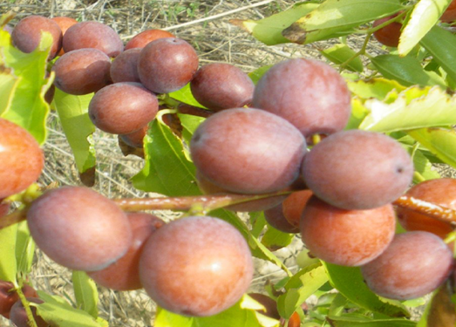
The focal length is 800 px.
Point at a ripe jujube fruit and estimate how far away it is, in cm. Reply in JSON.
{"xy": [248, 151], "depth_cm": 17.1}
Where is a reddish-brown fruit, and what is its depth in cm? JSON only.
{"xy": [196, 266], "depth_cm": 16.5}
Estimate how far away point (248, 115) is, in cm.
17.5
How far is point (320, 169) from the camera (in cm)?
17.2
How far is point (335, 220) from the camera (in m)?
0.180
